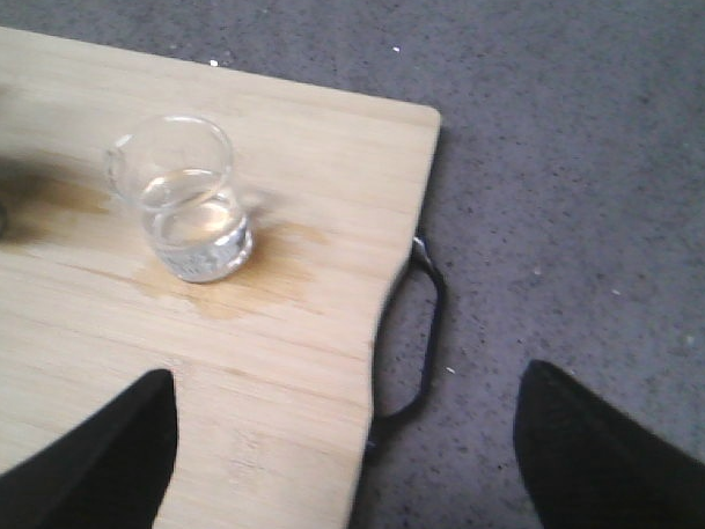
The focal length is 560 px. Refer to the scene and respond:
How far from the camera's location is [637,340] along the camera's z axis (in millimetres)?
263

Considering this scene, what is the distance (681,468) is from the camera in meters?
0.08

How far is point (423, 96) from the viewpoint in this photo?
13.77 inches

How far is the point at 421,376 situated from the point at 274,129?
15.7cm

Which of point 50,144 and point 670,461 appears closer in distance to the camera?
point 670,461

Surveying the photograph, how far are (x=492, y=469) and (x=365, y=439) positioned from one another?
0.182ft

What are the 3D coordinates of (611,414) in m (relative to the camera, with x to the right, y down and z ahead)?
(0.041, 0.024, 0.091)

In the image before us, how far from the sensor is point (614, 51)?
371mm

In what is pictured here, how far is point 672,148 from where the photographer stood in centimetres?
32.6

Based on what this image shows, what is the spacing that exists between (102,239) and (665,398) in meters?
0.27

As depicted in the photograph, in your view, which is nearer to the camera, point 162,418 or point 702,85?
point 162,418

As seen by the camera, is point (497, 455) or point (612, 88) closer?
point (497, 455)

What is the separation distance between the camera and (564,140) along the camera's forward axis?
1.082 feet

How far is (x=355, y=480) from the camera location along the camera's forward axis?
0.702 feet

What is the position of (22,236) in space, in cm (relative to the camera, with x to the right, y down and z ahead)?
(-15.8, -1.3, 27.5)

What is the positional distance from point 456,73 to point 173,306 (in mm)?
230

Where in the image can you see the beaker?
[189, 207]

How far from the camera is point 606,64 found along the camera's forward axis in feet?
1.20
